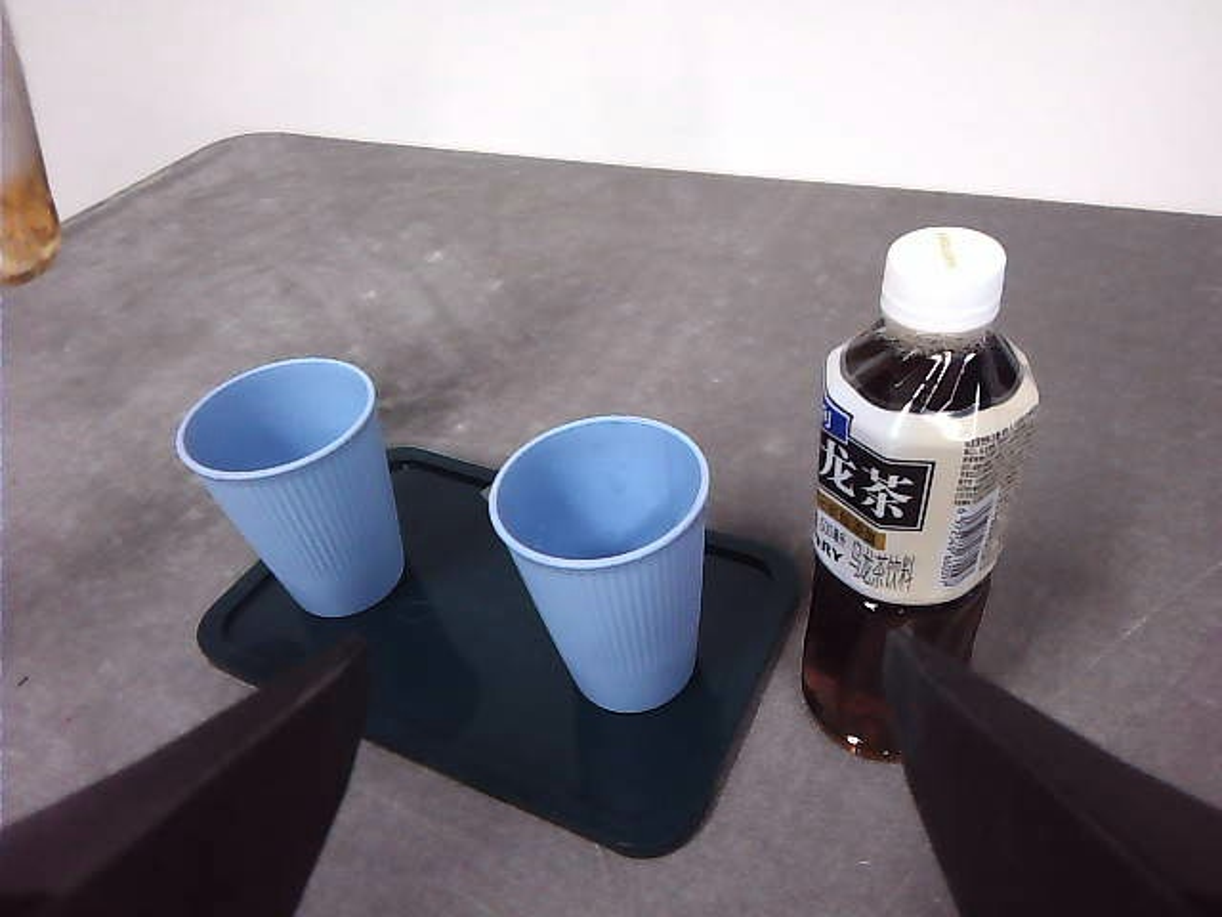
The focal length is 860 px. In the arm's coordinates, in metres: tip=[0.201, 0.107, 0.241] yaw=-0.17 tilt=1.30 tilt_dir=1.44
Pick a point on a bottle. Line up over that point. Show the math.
Bottle: pixel (930, 400)
Spot straight below the gripper: below the picture
Offset right in the picture ≈ 0.076 m
Offset up in the picture ≈ 0.114 m
Picture right, in the arm's axes = (cos(yaw), sin(yaw)) = (cos(-0.17), sin(-0.17)) = (0.986, -0.169)
Picture up, in the arm's axes = (-sin(yaw), cos(yaw)) = (0.169, 0.986)
Move = offset right × picture right + offset up × picture up = 0.076 × (0.986, -0.169) + 0.114 × (0.169, 0.986) = (0.094, 0.100) m
New position = tip + move = (0.201, 0.107) + (0.094, 0.100) = (0.295, 0.207) m
Length of the move = √(0.094² + 0.100²) = 0.137 m
Lined up already (within 0.02 m)? 0.137 ≥ 0.02, so no
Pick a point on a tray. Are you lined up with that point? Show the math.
Tray: pixel (472, 696)
Spot straight below the gripper: below the picture
Offset right in the picture ≈ -0.100 m
Offset up in the picture ≈ 0.161 m
Picture right, in the arm's axes = (cos(yaw), sin(yaw)) = (cos(-0.17), sin(-0.17)) = (0.986, -0.169)
Picture up, in the arm's axes = (-sin(yaw), cos(yaw)) = (0.169, 0.986)
Move = offset right × picture right + offset up × picture up = -0.100 × (0.986, -0.169) + 0.161 × (0.169, 0.986) = (-0.071, 0.176) m
New position = tip + move = (0.201, 0.107) + (-0.071, 0.176) = (0.130, 0.283) m
Length of the move = √((-0.071)² + 0.176²) = 0.190 m
Lined up (within 0.02 m)? 0.190 ≥ 0.02, so no
